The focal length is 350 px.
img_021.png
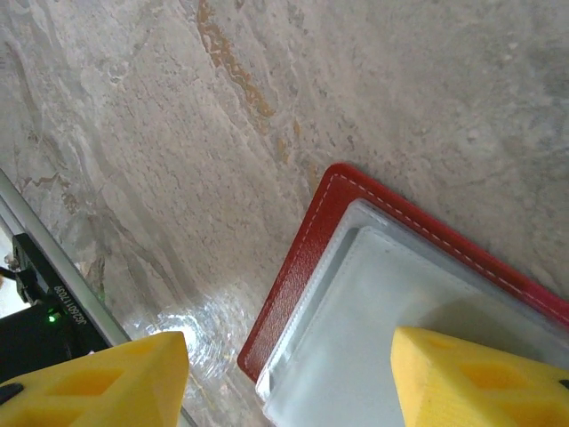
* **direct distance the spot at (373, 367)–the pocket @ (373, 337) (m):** 0.010
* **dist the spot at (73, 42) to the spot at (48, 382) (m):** 0.184
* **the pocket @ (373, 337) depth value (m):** 0.106
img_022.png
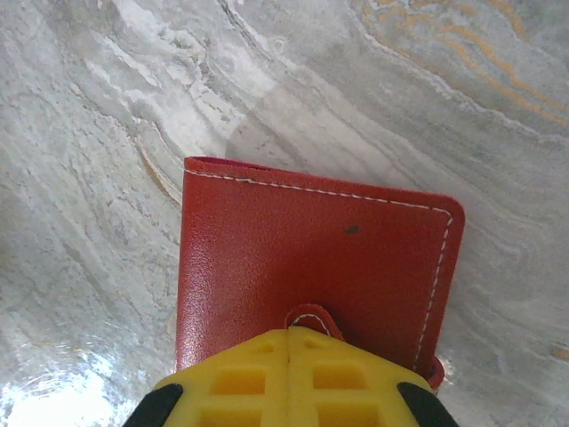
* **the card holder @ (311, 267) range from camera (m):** 0.089
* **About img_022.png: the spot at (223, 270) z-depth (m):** 0.099
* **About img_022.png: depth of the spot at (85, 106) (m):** 0.125
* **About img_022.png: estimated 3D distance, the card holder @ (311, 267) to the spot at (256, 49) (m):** 0.063
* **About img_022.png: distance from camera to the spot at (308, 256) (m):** 0.089
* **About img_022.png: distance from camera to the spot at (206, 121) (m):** 0.108
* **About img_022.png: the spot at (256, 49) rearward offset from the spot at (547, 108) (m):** 0.022
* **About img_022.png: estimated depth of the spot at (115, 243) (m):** 0.133
